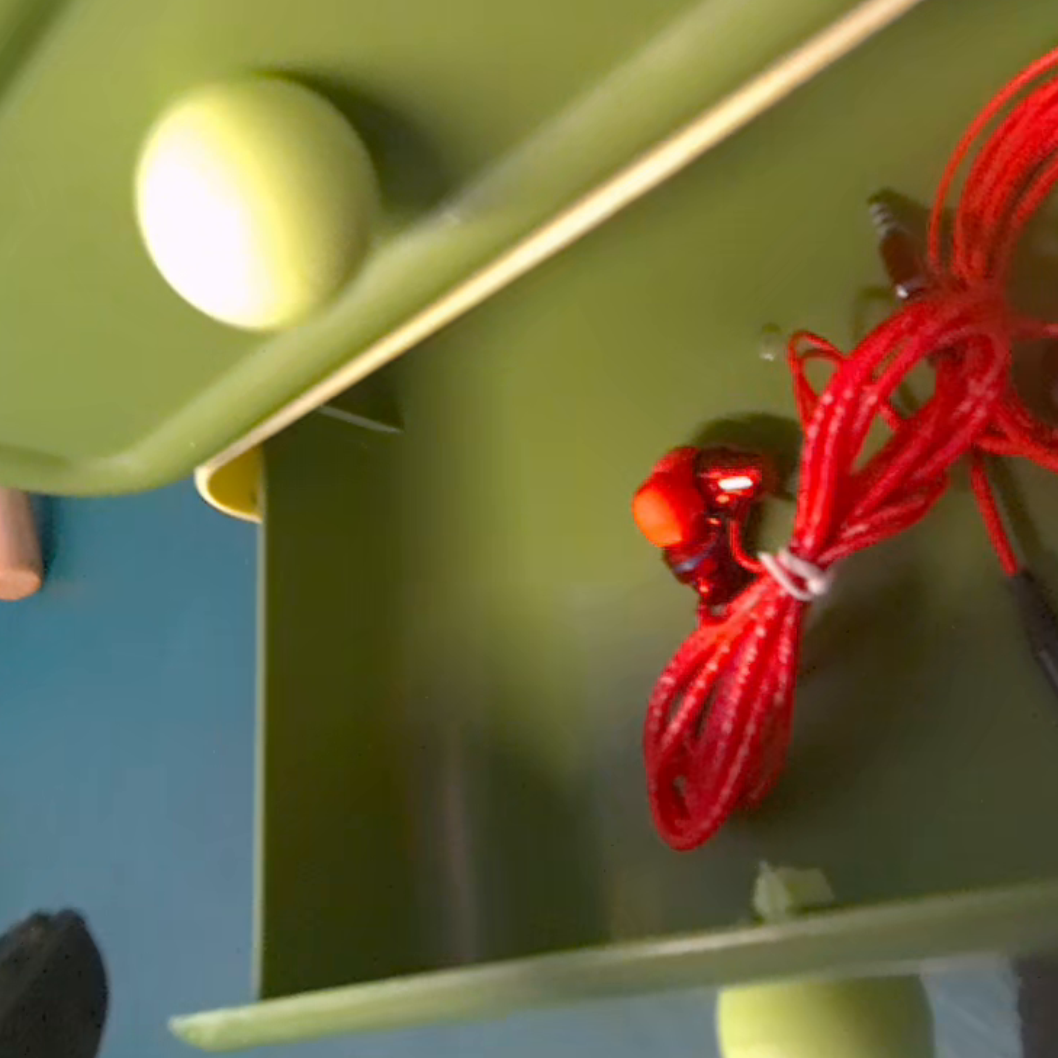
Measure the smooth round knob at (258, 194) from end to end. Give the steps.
Actual size ≈ 2.2 cm
Edges: (170, 283), (340, 114)
Size in pixels = √((340 − 170)² + (283 − 114)²) = 240 px
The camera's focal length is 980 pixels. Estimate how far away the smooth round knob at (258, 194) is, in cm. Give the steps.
Depth = focal length × actual size / size in pixels = 980 × 2.2 / 240 = 9.0 cm
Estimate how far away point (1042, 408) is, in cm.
14.4
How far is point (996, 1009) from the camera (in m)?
0.138
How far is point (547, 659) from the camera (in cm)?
19.7
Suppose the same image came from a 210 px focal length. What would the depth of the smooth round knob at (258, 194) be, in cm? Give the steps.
Depth = focal length × actual size / size in pixels = 210 × 2.2 / 240 = 1.9 cm
